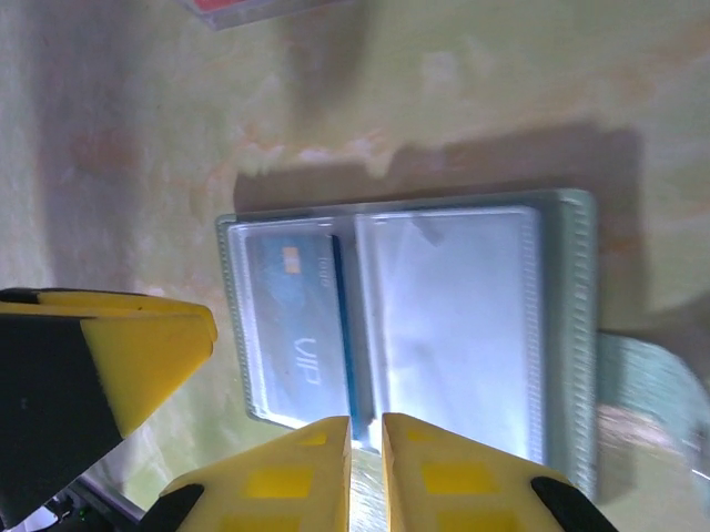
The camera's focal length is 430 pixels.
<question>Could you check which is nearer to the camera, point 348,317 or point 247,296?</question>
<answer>Point 348,317</answer>
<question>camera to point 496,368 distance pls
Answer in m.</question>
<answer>About 0.135 meters</answer>
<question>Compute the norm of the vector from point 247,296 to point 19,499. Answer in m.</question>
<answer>About 0.105 meters</answer>
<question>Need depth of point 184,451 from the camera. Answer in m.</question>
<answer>About 0.287 meters</answer>
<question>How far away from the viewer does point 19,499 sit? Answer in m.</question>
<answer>About 0.111 meters</answer>
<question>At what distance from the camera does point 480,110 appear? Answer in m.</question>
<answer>About 0.130 meters</answer>
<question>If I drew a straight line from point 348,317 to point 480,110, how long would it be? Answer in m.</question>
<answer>About 0.086 meters</answer>
